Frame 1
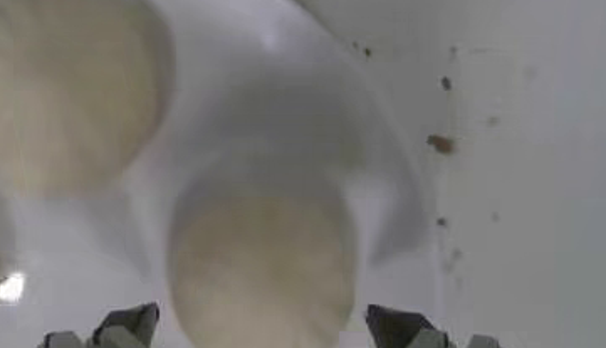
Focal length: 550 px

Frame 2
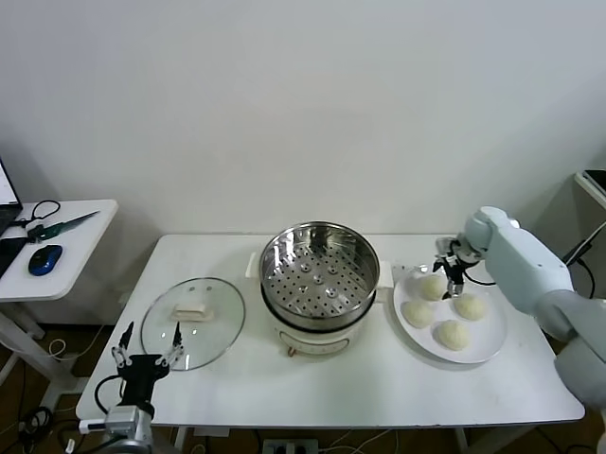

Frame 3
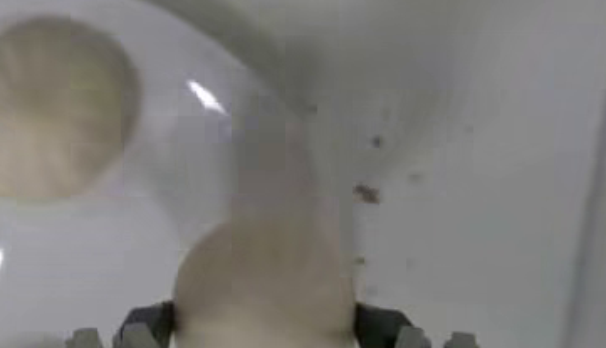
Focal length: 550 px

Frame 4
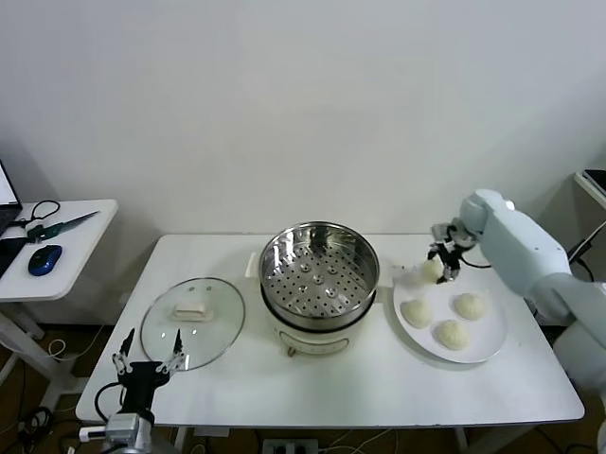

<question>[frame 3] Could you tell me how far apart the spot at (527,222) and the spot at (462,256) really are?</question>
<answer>1.9 inches</answer>
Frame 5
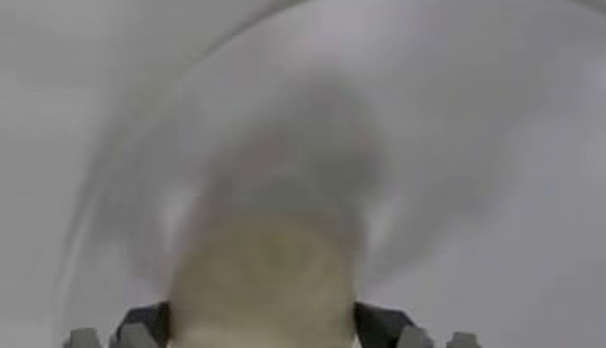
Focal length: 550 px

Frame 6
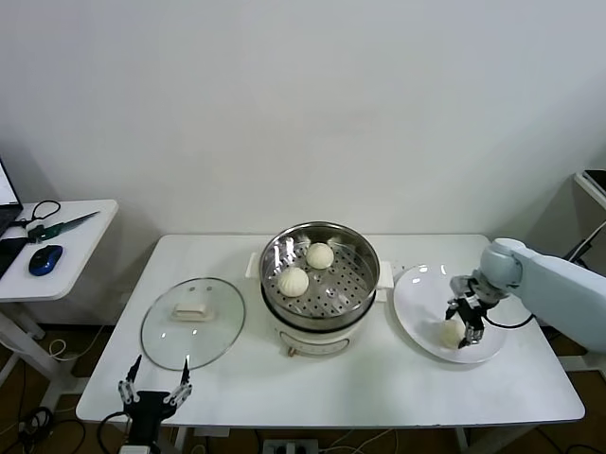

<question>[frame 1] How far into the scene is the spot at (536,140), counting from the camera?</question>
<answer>11.7 inches</answer>
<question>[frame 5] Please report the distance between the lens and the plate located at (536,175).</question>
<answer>10.1 inches</answer>
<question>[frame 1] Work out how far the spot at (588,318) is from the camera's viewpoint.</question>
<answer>12.1 inches</answer>
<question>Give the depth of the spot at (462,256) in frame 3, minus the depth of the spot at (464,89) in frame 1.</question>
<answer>2.5 inches</answer>
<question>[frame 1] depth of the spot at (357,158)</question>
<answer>10.2 inches</answer>
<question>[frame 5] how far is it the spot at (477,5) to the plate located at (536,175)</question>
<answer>3.1 inches</answer>
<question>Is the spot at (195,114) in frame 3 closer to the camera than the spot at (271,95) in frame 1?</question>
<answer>no</answer>
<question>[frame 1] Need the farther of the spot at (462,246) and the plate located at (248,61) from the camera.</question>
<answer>the spot at (462,246)</answer>
